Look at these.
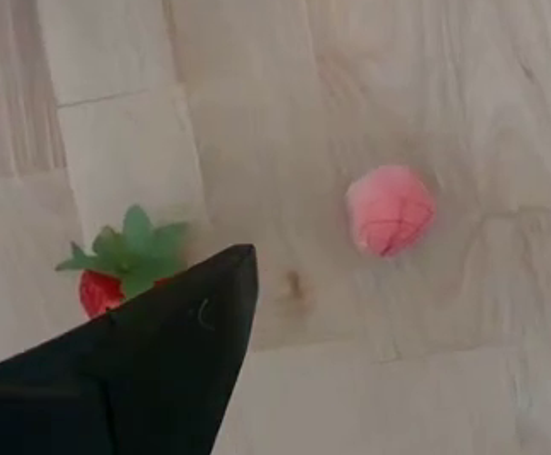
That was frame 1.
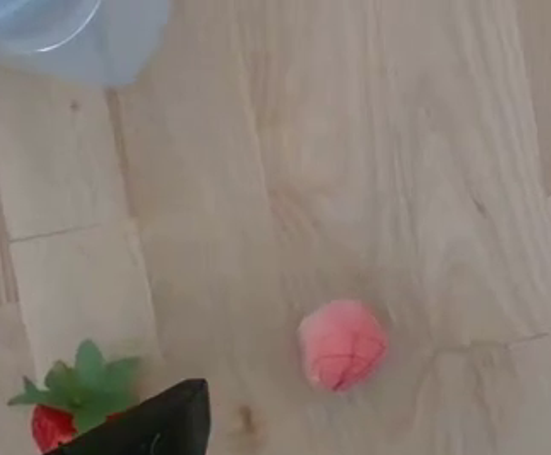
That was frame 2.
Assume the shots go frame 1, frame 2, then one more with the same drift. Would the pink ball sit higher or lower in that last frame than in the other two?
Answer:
lower
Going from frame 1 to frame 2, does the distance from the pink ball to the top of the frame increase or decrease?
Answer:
increase
